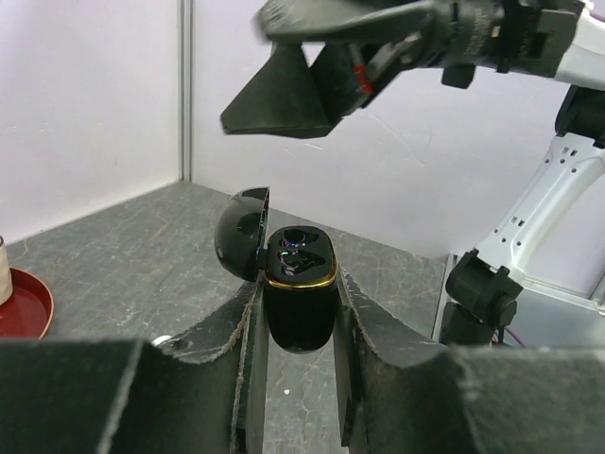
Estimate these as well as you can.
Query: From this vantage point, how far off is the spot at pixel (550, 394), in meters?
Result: 0.031 m.
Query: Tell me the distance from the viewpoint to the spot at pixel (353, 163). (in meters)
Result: 0.840 m.
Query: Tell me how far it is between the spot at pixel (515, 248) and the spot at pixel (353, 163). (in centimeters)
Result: 44.0 cm.
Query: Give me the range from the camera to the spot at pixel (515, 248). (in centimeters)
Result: 47.0 cm.
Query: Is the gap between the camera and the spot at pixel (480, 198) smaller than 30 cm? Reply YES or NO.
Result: NO.
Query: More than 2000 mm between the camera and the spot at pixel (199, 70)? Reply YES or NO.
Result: NO.
